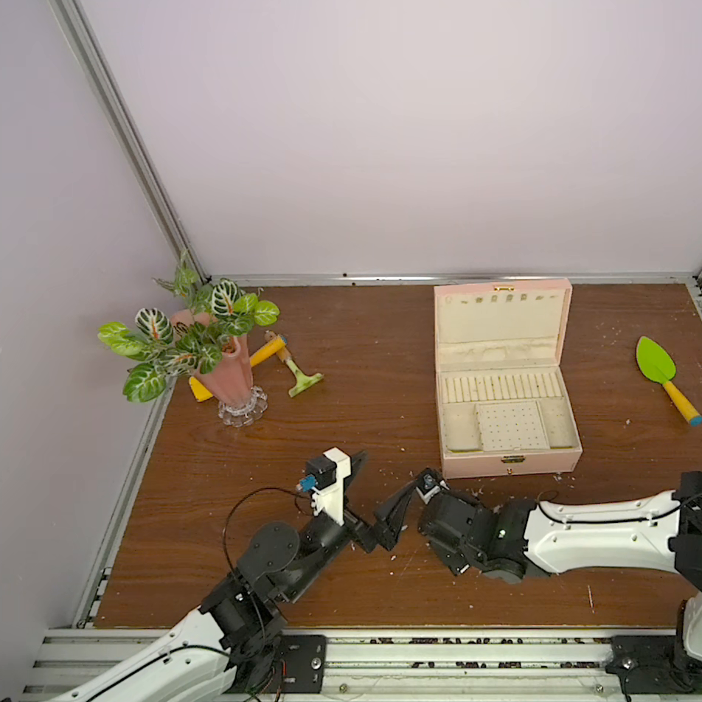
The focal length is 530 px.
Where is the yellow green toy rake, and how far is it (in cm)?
(303, 381), 105.3 cm
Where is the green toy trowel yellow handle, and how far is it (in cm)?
(654, 361), 109.1 cm
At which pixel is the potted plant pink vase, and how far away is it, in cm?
(206, 338), 87.4 cm
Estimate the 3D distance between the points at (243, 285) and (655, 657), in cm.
108.0
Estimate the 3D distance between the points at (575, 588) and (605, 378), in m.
0.407
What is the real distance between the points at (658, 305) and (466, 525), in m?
0.769
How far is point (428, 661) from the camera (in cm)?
76.4
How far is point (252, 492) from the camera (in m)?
0.581
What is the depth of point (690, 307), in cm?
119.3
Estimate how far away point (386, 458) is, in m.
0.965
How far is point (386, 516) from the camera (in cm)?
67.1
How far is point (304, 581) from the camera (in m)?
0.653
